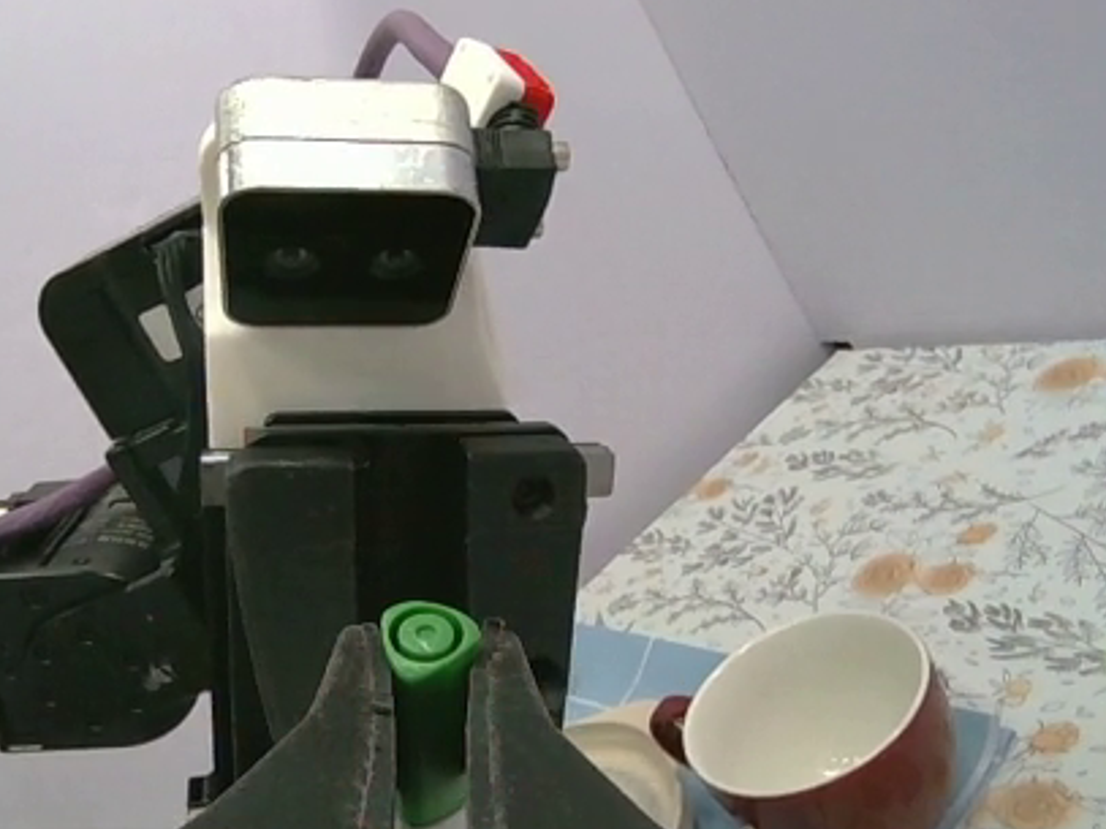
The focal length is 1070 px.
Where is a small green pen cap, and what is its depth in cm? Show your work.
Location: (430, 640)
Opposite edges: (428, 605), (450, 813)
Size in pixels = √((450 − 428)² + (813 − 605)²) = 209 px
True size ≈ 2.7 cm
Depth = focal length × true size ÷ size in pixels = 1070 × 2.7 ÷ 209 = 13.8 cm
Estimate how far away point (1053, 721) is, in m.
0.476
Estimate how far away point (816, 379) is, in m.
0.881
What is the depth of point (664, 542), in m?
0.807
